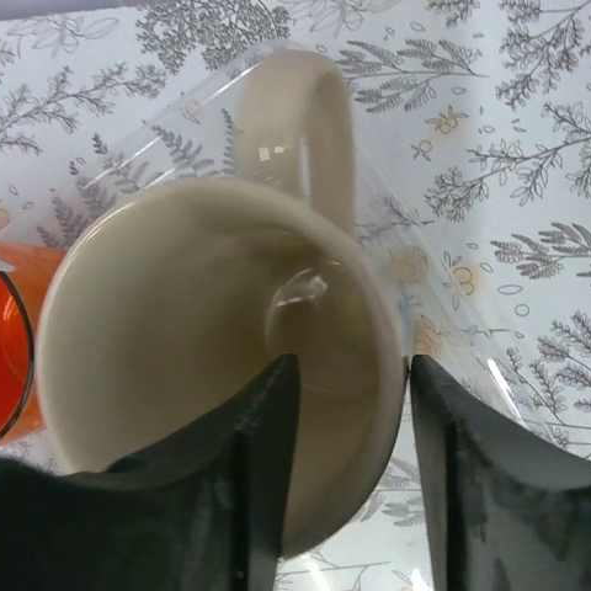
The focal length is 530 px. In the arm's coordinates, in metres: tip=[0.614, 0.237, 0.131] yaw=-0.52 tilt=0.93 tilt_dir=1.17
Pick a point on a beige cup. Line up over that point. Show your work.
Beige cup: pixel (219, 277)
Going straight down, the gripper lands at: (393, 349)
Gap right in the image ~ -0.046 m
Gap up in the image ~ 0.028 m
Image right, in the arm's axes = (cos(yaw), sin(yaw)) = (cos(-0.52), sin(-0.52)) = (0.868, -0.497)
Image up, in the arm's axes = (-sin(yaw), cos(yaw)) = (0.497, 0.868)
Move = gap right * image right + gap up * image up = -0.046 * (0.868, -0.497) + 0.028 * (0.497, 0.868) = (-0.026, 0.047) m
Goal = tip + move = (0.614, 0.237) + (-0.026, 0.047) = (0.588, 0.284) m
Distance to move = sqrt((-0.026)**2 + 0.047**2) = 0.054 m
Lined up before moving (within 0.02 m)? 0.054 >= 0.02, so no
